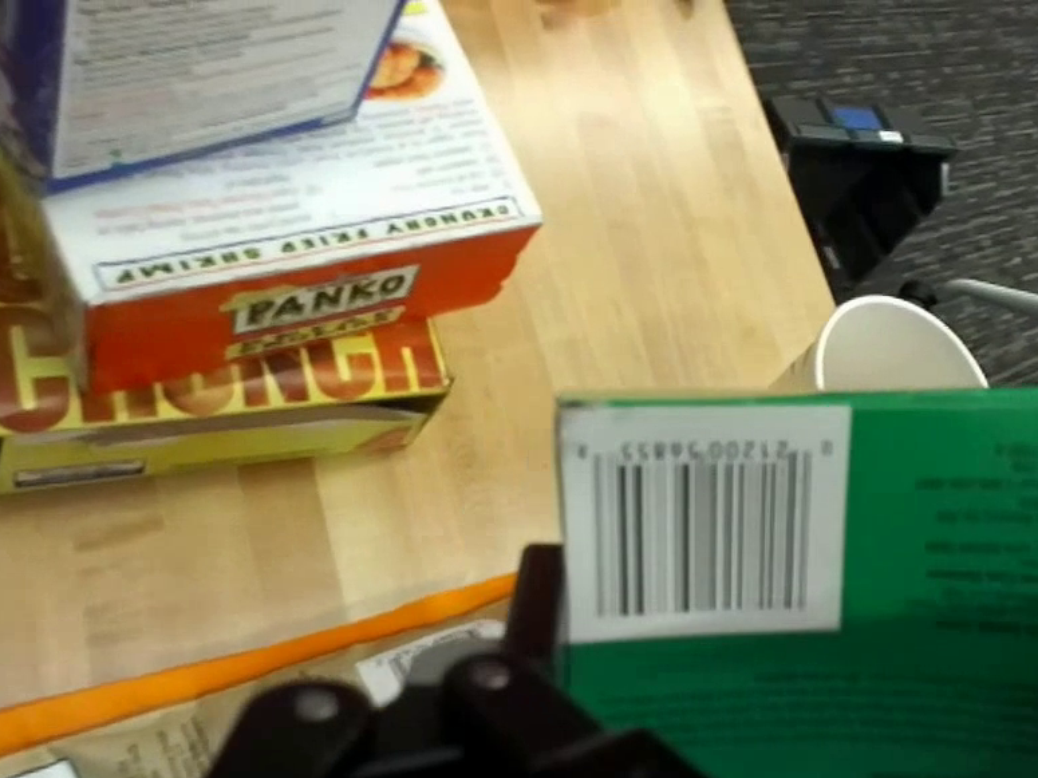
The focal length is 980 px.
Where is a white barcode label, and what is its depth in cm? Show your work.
Position in the image: (698, 484)
Edge pixels: (564, 524), (844, 524)
Size in the image = 844 - 564 = 280 px
Physical size ~ 4.2 cm
Depth = focal length * physical size / size in the image = 980 * 4.2 / 280 = 14.7 cm
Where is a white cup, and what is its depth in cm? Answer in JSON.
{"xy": [888, 350], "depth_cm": 40.0}
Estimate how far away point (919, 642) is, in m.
0.153
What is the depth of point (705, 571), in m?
0.151
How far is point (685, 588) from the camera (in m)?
0.152
